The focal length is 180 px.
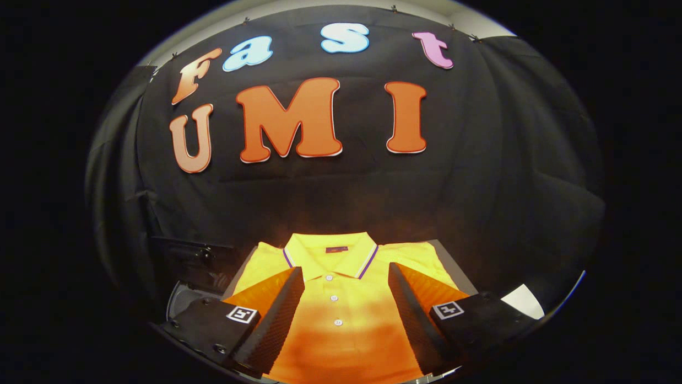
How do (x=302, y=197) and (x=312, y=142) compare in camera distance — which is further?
(x=302, y=197)

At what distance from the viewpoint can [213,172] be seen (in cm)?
61.0

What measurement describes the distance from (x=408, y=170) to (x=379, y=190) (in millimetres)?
141

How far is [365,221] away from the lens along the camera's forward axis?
0.712 meters

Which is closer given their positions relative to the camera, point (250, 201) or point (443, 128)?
point (443, 128)

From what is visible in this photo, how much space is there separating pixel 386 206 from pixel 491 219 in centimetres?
63.0

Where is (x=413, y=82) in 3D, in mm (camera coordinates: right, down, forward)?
(273, -478, 503)

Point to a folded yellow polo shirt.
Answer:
[340, 266]

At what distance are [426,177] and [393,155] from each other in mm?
172

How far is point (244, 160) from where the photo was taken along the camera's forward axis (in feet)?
1.956

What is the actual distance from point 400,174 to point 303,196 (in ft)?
1.244

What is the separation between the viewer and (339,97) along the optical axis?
1.746ft

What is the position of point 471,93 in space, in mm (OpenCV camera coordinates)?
(575, -506, 495)

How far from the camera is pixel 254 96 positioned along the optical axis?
1.662 ft

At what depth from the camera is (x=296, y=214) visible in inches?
27.29

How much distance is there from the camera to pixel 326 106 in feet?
1.777

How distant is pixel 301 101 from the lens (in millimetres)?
529

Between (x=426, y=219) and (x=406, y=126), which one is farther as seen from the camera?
(x=426, y=219)
